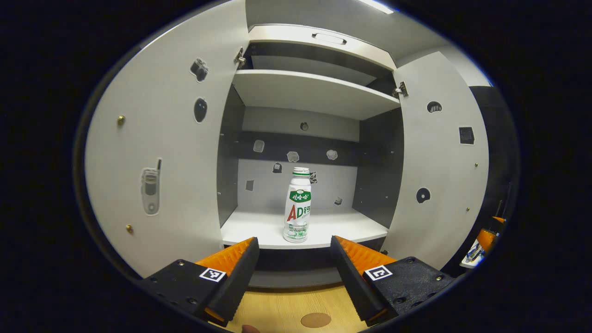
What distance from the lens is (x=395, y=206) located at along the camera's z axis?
0.340 metres

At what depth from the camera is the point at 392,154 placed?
1.253ft

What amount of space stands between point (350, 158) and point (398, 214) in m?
0.342

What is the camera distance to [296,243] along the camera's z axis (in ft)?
1.001

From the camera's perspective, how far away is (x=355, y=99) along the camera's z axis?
1.245ft

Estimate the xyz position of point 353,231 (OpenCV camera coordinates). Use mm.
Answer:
(168, 207, 373)

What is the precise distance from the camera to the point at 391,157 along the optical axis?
1.269 ft

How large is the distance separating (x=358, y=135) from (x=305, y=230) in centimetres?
49.9

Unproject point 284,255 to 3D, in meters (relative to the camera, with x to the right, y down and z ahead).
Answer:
(-0.042, 0.373, 0.464)

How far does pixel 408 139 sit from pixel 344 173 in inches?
12.77

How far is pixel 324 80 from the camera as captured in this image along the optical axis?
11.76 inches

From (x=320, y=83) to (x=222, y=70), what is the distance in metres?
0.238

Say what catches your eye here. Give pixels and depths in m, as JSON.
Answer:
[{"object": "white bottle", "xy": [297, 205], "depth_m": 0.299}]

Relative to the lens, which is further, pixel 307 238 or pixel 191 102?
pixel 307 238

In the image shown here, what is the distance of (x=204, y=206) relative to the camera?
8.07 inches

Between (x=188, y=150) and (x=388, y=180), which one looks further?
(x=388, y=180)

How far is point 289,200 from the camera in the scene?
12.13 inches
